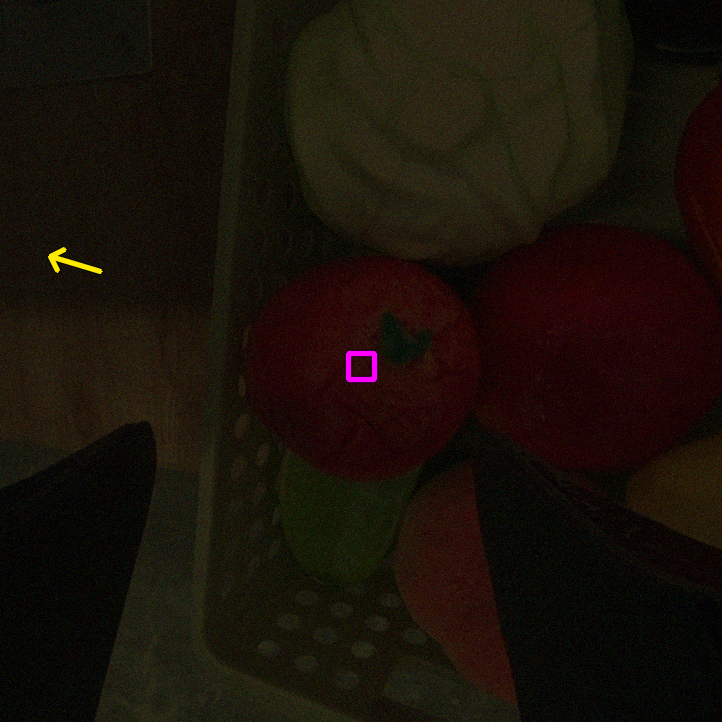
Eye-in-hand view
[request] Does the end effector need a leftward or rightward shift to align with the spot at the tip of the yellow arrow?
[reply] left
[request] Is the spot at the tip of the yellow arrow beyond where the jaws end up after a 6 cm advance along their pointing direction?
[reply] Yes.
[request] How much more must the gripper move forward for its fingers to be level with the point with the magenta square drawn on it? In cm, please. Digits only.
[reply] 1.8
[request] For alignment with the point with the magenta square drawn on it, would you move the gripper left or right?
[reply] right
